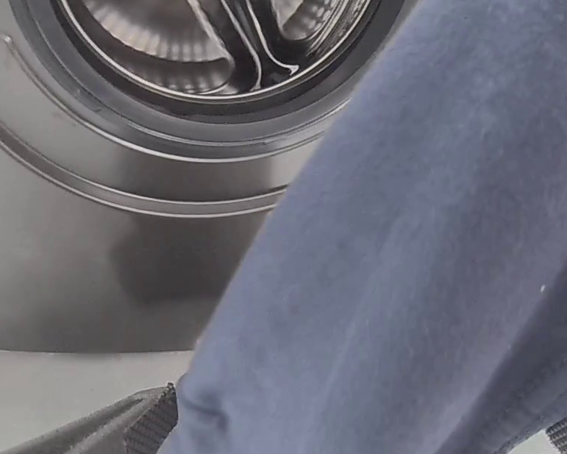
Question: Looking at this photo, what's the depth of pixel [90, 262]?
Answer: approximately 34.9 centimeters

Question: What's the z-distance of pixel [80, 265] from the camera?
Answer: approximately 34.7 centimeters

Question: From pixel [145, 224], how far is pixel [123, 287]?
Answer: approximately 8.3 centimeters

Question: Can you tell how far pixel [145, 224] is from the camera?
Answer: approximately 34.2 centimeters

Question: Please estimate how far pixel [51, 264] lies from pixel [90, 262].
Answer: approximately 3.7 centimeters

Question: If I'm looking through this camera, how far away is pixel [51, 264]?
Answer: approximately 33.6 centimeters

